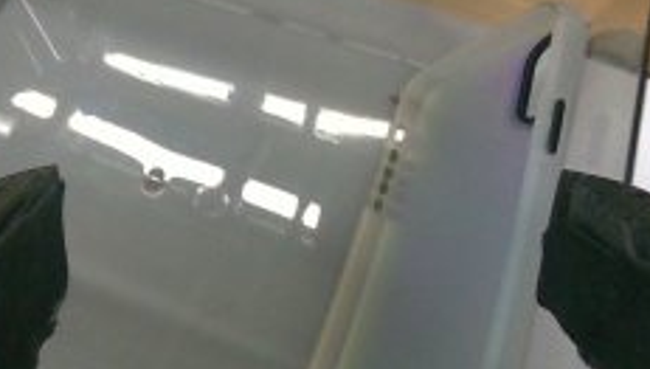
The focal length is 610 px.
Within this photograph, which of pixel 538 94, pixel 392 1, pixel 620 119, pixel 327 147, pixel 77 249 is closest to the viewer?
pixel 620 119

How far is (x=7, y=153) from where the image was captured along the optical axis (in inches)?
8.47

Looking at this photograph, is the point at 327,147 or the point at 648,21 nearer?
the point at 648,21

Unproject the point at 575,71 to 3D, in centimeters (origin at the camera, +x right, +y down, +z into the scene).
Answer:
(6.4, -2.9, 16.7)

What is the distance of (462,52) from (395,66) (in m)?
0.025

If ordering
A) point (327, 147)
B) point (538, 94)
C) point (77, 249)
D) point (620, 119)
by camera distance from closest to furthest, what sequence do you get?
point (620, 119) → point (538, 94) → point (77, 249) → point (327, 147)

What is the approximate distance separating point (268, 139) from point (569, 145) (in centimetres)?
10.7

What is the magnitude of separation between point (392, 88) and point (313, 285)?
83 millimetres

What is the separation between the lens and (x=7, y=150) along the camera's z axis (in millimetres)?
215

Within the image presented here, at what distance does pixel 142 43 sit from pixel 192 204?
0.071 metres

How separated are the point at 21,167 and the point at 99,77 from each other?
0.046 metres

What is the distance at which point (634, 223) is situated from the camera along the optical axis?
84mm

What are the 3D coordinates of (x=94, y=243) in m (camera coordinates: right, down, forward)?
(-0.081, 0.021, 0.208)

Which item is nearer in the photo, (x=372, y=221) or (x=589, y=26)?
(x=589, y=26)

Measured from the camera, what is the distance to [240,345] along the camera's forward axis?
20.2 centimetres

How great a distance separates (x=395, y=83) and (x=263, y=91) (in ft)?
0.169

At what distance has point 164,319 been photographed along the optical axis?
0.202 metres

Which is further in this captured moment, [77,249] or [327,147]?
[327,147]

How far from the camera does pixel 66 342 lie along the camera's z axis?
195 millimetres

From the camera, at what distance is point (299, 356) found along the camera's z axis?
20.4cm

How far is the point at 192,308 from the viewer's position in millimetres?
204

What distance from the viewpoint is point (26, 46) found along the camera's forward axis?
0.758 feet

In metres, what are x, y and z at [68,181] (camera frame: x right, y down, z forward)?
(-0.094, -0.001, 0.214)
